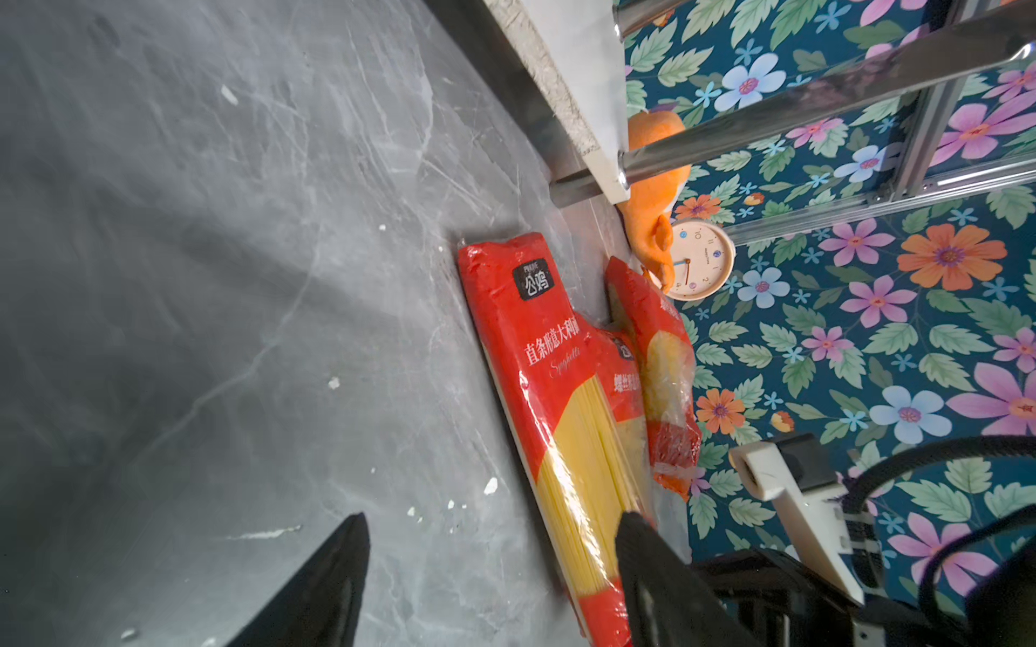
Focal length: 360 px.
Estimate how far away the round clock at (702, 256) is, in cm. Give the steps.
True size: about 11.9 cm
Edge pixels: (699, 299), (705, 221)
Apparent size = sqrt((705 - 699)^2 + (299 - 221)^2) = 78 px
Depth = focal length * true size / apparent size = 360 * 11.9 / 78 = 54.9 cm
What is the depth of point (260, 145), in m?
0.135
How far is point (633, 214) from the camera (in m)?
0.494
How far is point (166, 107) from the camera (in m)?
0.113
